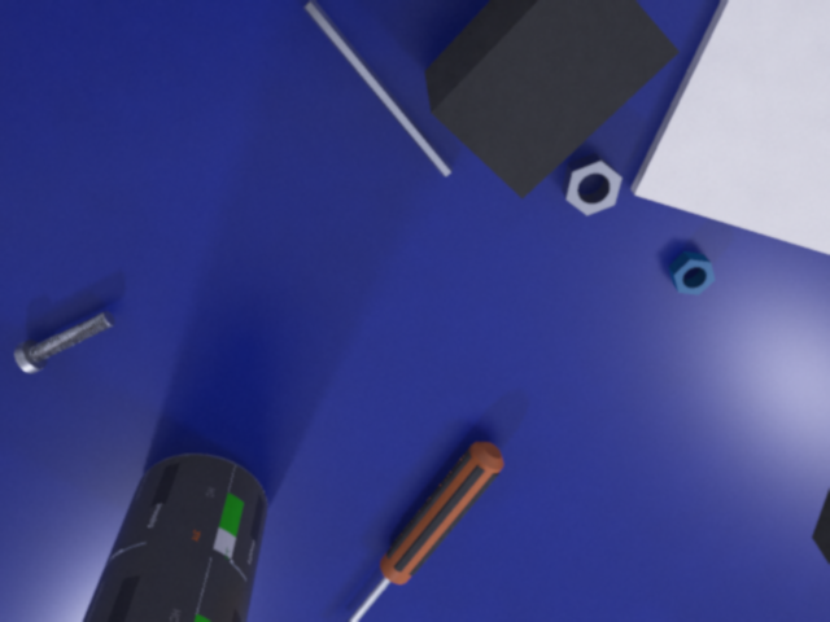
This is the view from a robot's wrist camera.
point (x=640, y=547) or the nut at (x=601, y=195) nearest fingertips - The nut at (x=601, y=195)
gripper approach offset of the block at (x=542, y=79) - 13.0 centimetres
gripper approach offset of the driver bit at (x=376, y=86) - 17.2 centimetres
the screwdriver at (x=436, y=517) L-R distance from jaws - 1.4 centimetres right
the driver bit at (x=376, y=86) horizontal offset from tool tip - 0.6 centimetres left
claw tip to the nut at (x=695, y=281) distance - 21.2 centimetres
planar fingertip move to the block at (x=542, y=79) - 3.7 centimetres right, 1.8 centimetres up
